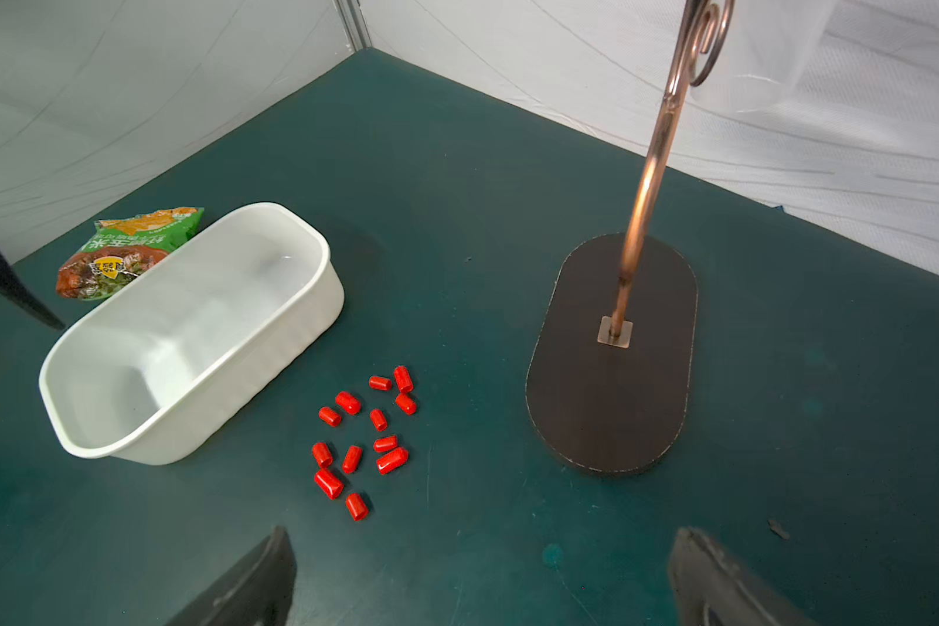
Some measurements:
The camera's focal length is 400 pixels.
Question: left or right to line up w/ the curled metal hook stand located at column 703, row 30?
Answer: Right

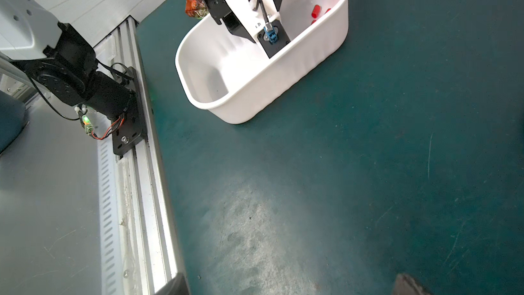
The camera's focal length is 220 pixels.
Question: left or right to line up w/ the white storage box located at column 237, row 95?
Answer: Left

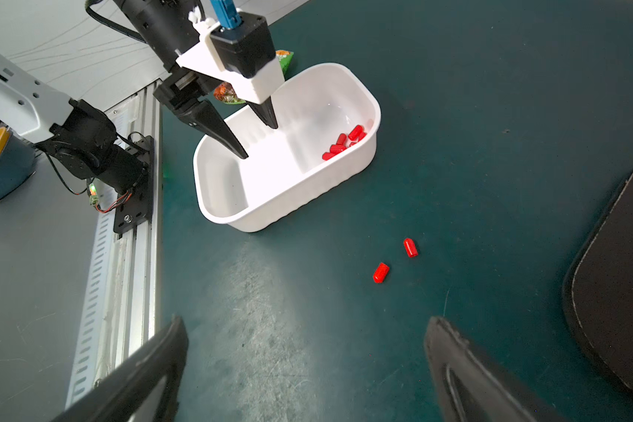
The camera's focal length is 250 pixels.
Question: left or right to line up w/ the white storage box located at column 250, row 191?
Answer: Left

